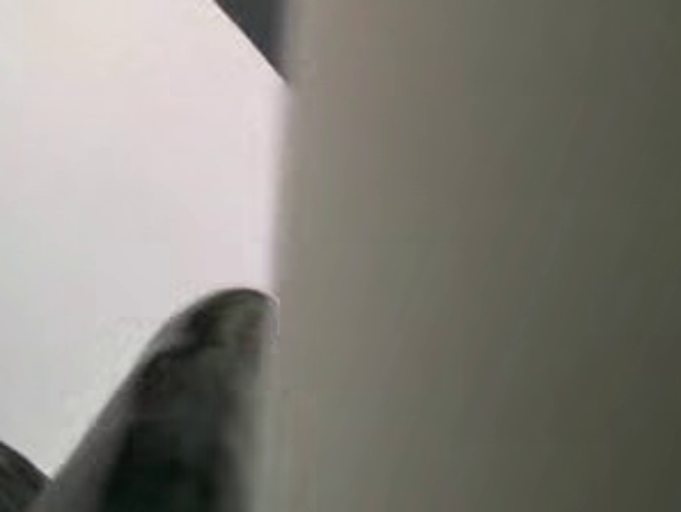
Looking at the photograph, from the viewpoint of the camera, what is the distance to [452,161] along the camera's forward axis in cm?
6.3

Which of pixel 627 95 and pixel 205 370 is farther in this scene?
pixel 205 370

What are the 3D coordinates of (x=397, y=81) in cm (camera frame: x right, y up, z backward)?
(0.4, 1.2, -6.4)

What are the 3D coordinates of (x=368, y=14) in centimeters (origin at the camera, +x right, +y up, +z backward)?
(0.2, 1.7, -6.4)

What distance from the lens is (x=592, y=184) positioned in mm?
60

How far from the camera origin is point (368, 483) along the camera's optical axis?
2.86 inches

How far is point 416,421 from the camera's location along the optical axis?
6.9cm

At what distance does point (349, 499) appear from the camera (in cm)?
7.4

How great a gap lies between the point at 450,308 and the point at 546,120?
1.5cm

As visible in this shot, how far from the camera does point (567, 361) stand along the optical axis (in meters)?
0.06

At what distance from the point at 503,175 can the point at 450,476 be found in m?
0.02

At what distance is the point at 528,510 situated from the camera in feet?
0.22

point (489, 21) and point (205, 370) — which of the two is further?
point (205, 370)

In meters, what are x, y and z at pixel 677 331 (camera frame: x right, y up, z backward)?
(0.022, -0.005, -0.062)

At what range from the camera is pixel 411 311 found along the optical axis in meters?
0.07

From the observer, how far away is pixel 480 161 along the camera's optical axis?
2.46 inches

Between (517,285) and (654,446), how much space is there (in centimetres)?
1.5
